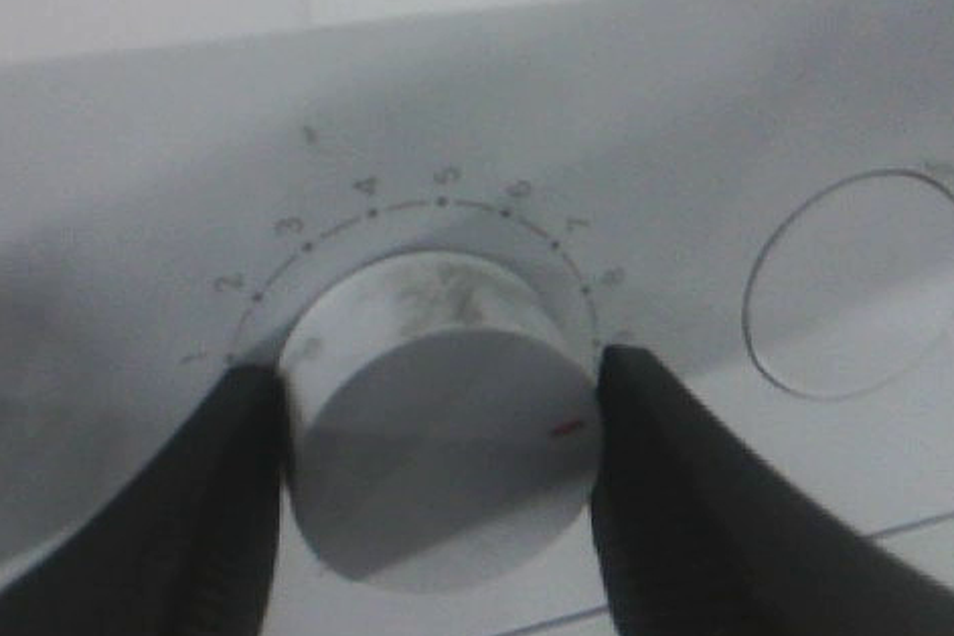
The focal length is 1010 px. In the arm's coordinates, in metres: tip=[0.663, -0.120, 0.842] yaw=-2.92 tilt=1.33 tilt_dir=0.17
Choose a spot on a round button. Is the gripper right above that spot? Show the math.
Round button: at (859, 280)
Spot straight below the gripper: (704, 398)
Error right in the image ≈ -0.003 m
Error up in the image ≈ 0.013 m
Image right, in the arm's axes = (cos(yaw), sin(yaw)) = (cos(-2.92), sin(-2.92)) = (-0.976, -0.220)
Image up, in the arm's axes = (-sin(yaw), cos(yaw)) = (0.220, -0.976)
Move = error right · image right + error up · image up = -0.003 · (-0.976, -0.220) + 0.013 · (0.220, -0.976) = (0.006, -0.012) m
Target = tip + move = (0.663, -0.120) + (0.006, -0.012) = (0.669, -0.132) m
Length of the move = √(0.006² + (-0.012)²) = 0.013 m
Lined up (within 0.02 m)? 0.013 < 0.02, so yes
